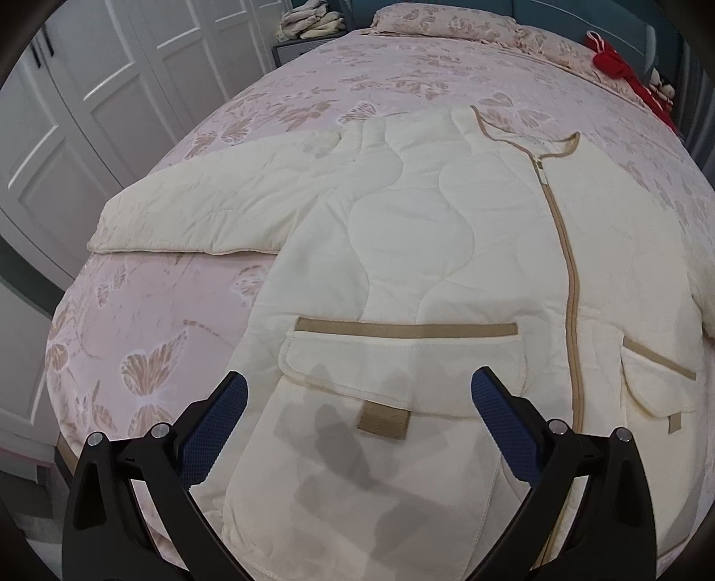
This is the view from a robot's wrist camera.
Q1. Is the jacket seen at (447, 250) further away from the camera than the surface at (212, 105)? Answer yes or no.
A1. No

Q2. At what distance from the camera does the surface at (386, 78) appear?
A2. 466 mm

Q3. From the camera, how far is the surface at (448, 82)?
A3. 440 mm

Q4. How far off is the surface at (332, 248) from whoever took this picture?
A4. 216 mm

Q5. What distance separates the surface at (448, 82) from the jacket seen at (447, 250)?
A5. 493 mm

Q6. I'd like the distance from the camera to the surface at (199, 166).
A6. 314 mm

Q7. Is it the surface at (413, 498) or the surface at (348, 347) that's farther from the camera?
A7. The surface at (348, 347)

